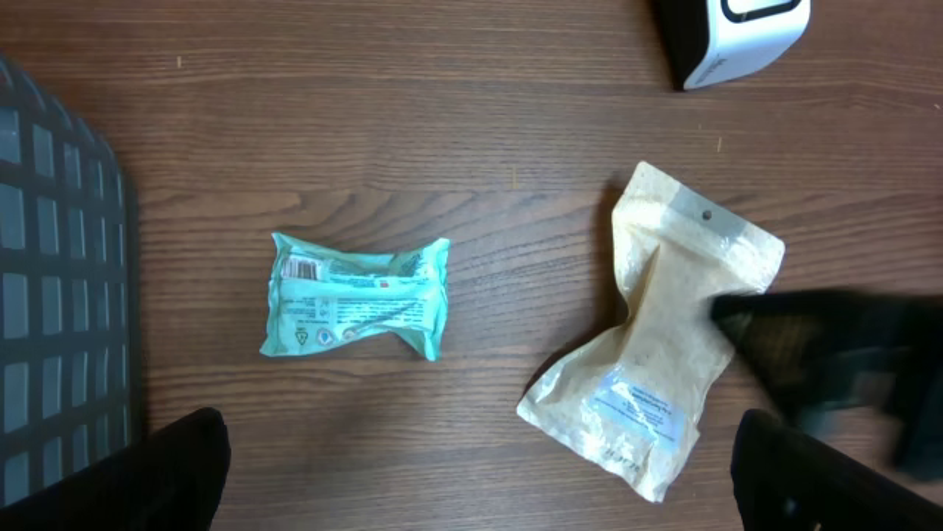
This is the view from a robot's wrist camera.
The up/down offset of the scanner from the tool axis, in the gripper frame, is 69 mm up.
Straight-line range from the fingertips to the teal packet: 238 mm.
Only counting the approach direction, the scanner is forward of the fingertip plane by 318 mm.
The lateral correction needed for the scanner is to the right.
